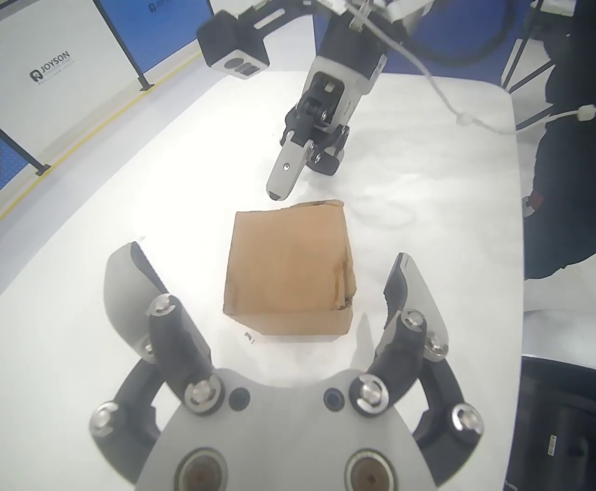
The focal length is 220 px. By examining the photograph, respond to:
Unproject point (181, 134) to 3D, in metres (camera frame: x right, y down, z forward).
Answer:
(-0.211, -0.218, 0.427)

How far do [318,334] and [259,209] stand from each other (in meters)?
0.168

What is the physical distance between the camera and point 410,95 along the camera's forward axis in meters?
0.354

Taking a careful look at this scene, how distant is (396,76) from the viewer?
0.392m

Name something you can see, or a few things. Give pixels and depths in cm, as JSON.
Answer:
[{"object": "carton", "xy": [289, 268], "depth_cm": 14.3}]

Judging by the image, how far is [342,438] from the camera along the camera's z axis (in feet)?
0.165

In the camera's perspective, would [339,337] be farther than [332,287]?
Yes

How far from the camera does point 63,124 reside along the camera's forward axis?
2094mm

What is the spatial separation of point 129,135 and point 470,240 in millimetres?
2706

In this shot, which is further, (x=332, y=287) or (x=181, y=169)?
(x=181, y=169)

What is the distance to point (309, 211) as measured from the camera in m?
0.162

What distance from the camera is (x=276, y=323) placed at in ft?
0.509

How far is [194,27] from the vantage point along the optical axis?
2.689 metres

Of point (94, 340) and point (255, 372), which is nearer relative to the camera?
point (255, 372)

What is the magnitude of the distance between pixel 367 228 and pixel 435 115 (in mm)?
233

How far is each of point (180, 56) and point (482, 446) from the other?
13.020 ft

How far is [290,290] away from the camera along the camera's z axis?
0.136 m

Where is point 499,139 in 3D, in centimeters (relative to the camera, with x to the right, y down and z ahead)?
(27.5, -13.8, 27.2)
